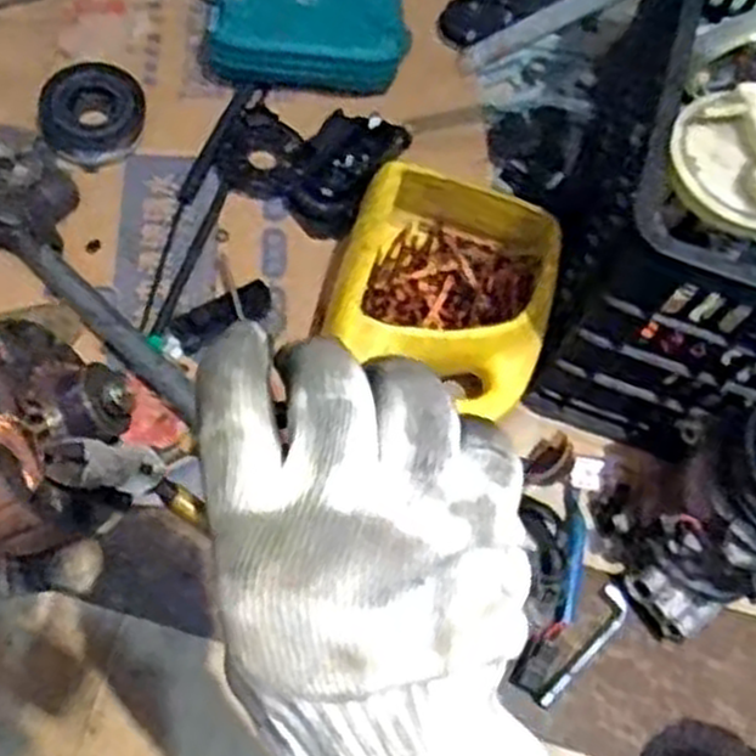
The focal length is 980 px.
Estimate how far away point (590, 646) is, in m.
0.79
